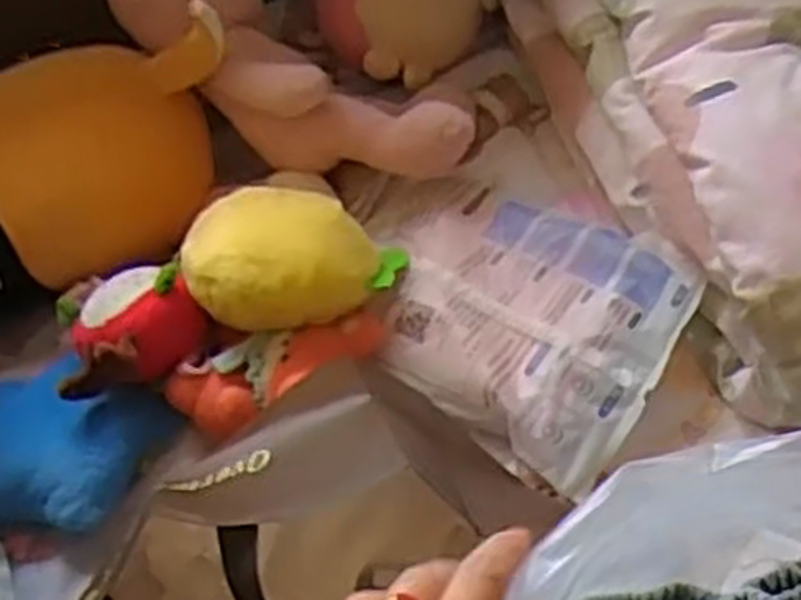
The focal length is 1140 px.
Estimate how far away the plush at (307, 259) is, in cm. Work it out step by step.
Endpoints: (177, 259), (407, 259)
True span ≈ 19.5 cm
Span in the image = 407 - 177 = 230 px
Distance from the camera = focal length × true span / span in the image = 1140 × 19.5 / 230 = 96.7 cm
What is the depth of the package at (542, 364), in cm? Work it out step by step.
Endpoints: (397, 236), (663, 372)
True span ≈ 26.2 cm
Span in the image = √((663 - 397)² + (372 - 236)²) = 299 px
Distance from the camera = focal length × true span / span in the image = 1140 × 26.2 / 299 = 99.9 cm
